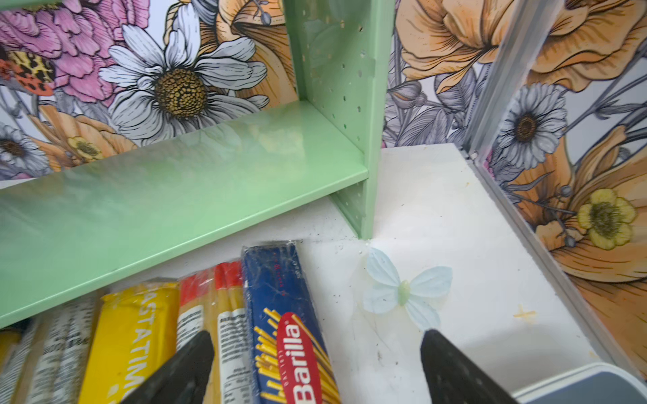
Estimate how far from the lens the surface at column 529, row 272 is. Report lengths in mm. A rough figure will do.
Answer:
272 millimetres from the camera.
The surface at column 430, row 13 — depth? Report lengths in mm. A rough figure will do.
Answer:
About 338 millimetres from the camera.
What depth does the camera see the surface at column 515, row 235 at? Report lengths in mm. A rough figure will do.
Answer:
Close to 304 millimetres.
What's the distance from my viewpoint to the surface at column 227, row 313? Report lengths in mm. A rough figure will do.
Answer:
I'd say 246 millimetres.
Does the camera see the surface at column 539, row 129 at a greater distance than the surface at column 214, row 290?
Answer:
Yes.
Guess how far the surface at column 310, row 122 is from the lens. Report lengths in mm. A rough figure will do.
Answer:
Around 298 millimetres.
